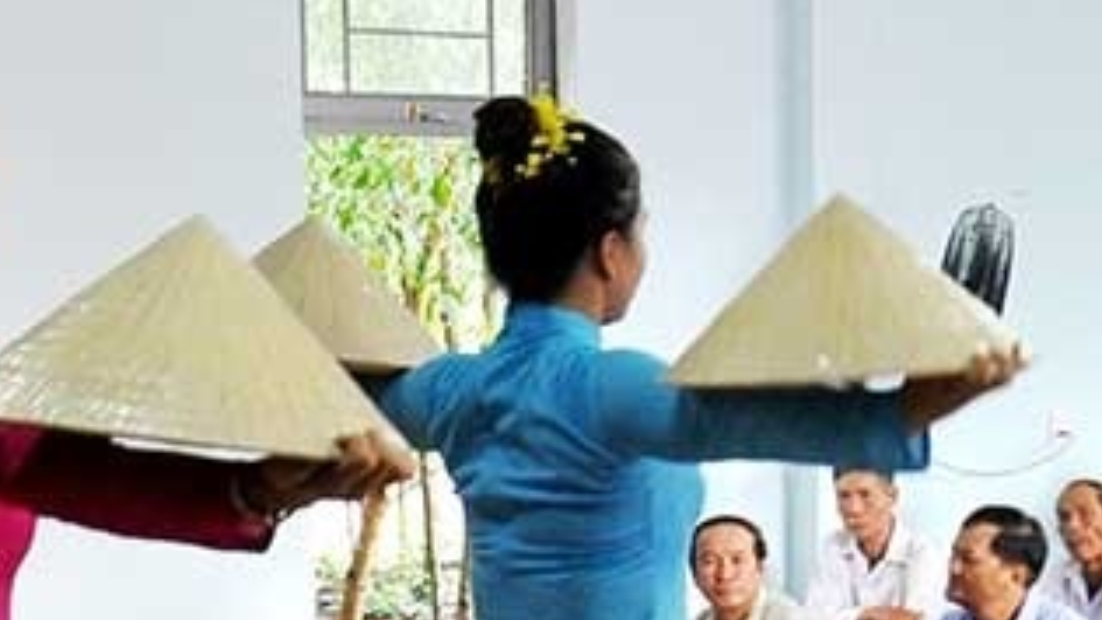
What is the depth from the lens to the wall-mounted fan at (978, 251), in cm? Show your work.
Edge pixels: (990, 201), (990, 309)
Actual span parallel to the image plane ≈ 34.1 cm
Apparent span = 309 - 201 = 108 px
Focal length ≈ 3030 px
Distance = focal length × actual span / apparent span = 3030 × 34.1 / 108 = 956.7 cm
